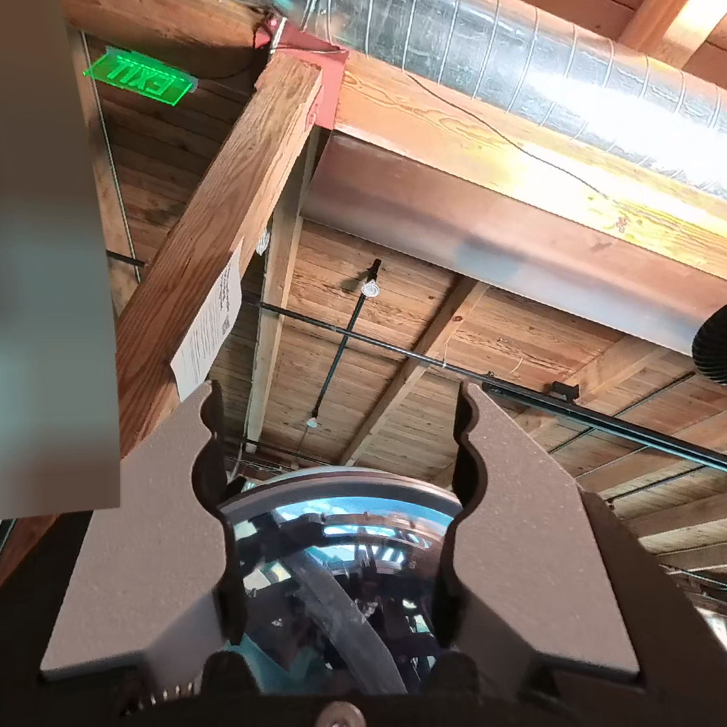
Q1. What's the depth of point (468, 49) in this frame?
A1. The depth of point (468, 49) is 1.46 meters.

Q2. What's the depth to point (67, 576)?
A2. Seen from the camera, point (67, 576) lies at a depth of 0.06 meters.

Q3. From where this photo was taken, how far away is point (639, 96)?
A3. Point (639, 96) lies at roughly 1.50 meters from the camera.

